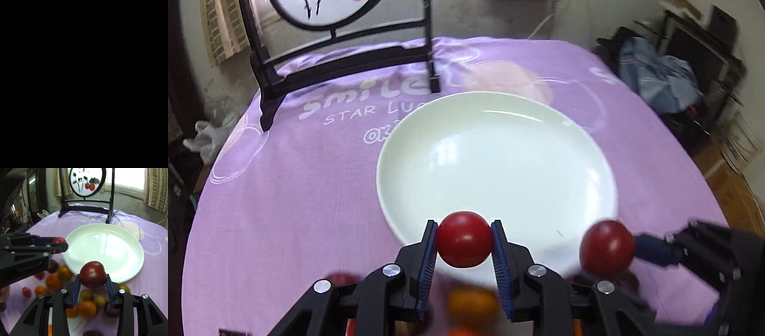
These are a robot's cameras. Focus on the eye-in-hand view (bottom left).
* **width of the dark red plum at pixel (92, 274) in scene (cm):** 4
